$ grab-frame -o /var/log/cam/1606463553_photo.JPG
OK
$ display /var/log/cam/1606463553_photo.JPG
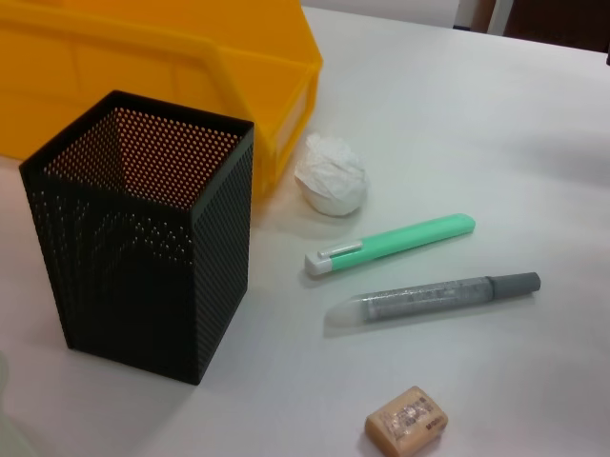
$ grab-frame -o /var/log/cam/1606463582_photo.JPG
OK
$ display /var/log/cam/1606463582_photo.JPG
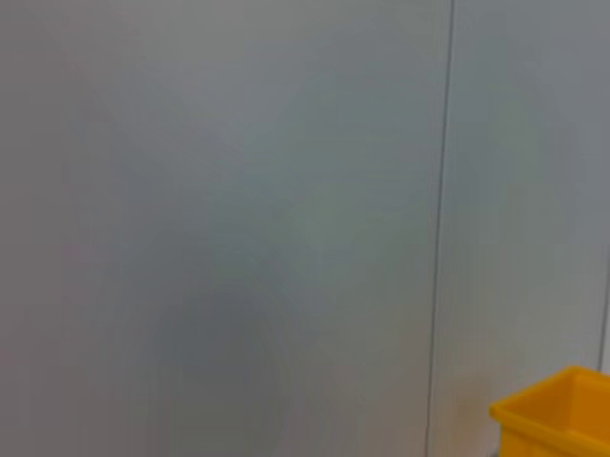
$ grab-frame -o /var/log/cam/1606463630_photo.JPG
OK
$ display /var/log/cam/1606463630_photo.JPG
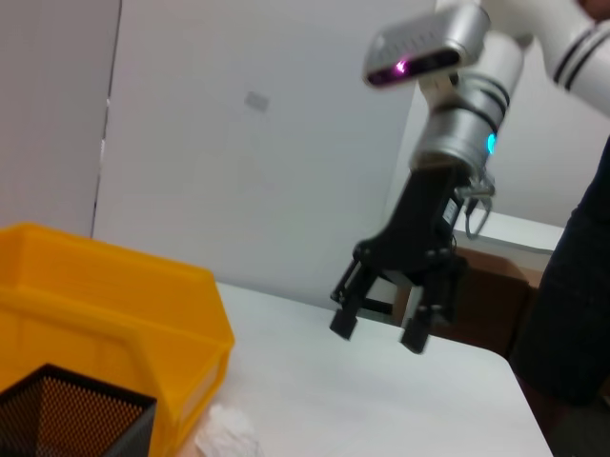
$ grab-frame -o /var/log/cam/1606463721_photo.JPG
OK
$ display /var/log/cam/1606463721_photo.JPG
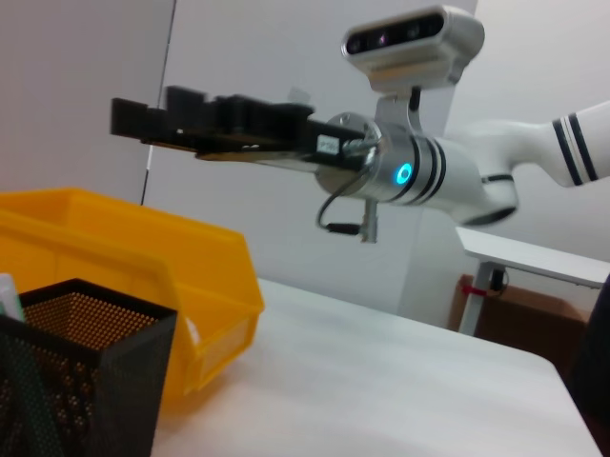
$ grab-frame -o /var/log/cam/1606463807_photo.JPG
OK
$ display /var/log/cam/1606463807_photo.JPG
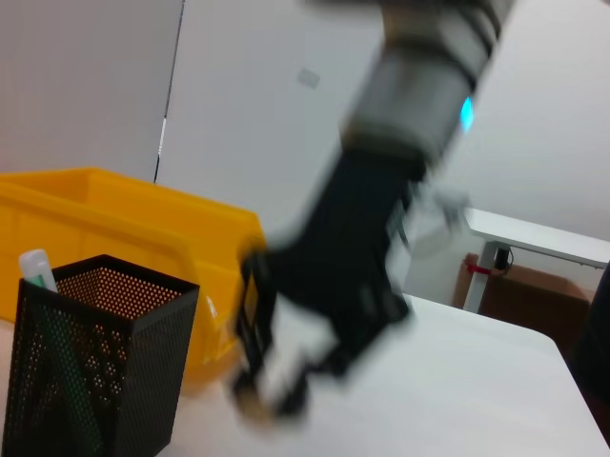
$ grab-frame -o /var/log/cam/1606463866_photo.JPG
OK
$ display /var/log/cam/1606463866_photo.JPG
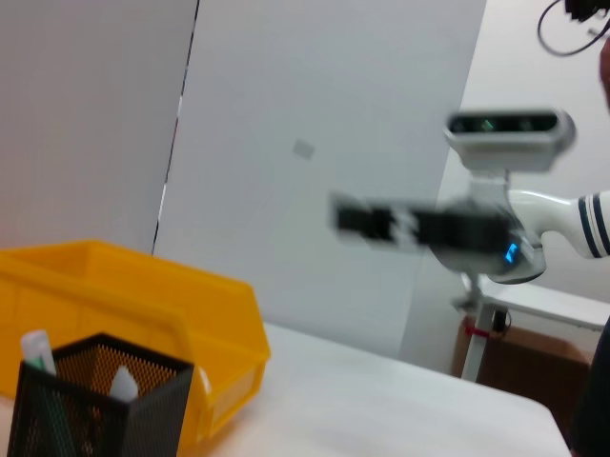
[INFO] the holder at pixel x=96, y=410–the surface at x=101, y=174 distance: 0.452m.
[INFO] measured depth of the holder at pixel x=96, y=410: 0.309m.
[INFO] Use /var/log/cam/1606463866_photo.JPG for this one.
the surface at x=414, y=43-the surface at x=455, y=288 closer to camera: The surface at x=414, y=43.
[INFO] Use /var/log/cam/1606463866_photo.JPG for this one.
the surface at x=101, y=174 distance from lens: 0.709m.
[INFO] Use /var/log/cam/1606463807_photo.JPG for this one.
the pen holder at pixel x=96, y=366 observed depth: 0.305m.
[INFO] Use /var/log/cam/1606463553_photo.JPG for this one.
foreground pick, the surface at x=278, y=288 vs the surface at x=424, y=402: The surface at x=424, y=402.
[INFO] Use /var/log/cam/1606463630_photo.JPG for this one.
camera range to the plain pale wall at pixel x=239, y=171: 0.808m.
